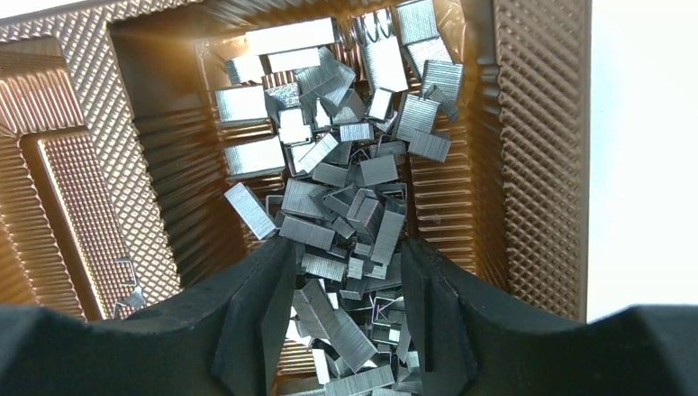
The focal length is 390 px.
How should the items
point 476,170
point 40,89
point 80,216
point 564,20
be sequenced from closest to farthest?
point 564,20, point 476,170, point 40,89, point 80,216

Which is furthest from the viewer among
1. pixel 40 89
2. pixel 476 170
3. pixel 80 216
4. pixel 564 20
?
pixel 80 216

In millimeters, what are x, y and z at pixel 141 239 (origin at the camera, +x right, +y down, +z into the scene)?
(-62, 13, 119)

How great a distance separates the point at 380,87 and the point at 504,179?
0.055 m

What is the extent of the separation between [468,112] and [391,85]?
0.091 feet

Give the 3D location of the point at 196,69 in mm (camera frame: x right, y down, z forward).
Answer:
(-54, -45, 138)

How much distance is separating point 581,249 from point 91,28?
0.141 meters

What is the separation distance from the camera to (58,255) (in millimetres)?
178

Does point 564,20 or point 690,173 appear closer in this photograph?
point 564,20

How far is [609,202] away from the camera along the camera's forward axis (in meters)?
0.140

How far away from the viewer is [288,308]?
0.138 m

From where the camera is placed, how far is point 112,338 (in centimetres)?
4.3

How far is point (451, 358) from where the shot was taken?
79mm

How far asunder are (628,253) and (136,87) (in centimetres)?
17.7

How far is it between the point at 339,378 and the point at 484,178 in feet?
0.349

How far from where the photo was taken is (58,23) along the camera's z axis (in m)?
0.102

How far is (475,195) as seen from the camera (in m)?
0.140

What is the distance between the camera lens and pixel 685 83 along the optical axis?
125 millimetres

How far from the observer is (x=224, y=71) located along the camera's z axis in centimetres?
14.1

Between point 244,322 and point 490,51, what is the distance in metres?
0.086

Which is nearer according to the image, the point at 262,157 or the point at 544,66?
the point at 544,66

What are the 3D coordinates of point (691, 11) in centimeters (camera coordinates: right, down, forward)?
(10.8, -5.9, 11.9)
